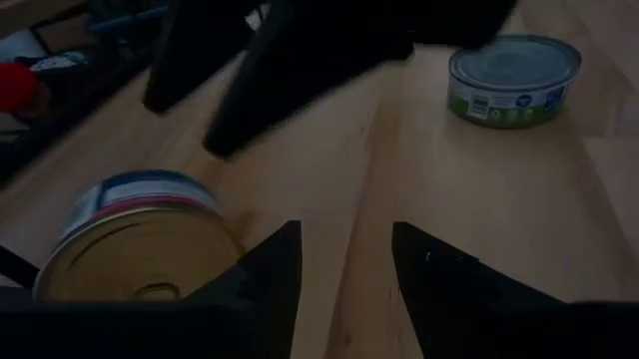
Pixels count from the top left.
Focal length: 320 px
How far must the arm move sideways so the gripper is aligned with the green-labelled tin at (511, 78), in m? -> Estimate: 0.120 metres to the right.
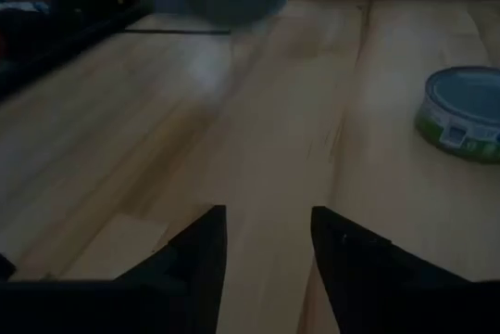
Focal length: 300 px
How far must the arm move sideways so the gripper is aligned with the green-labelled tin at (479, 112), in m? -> Estimate: 0.147 metres to the right.
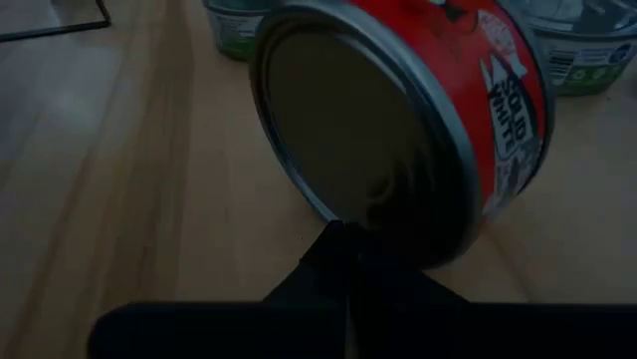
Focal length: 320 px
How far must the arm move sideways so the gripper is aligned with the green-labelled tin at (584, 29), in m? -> Estimate: 0.120 metres to the right.
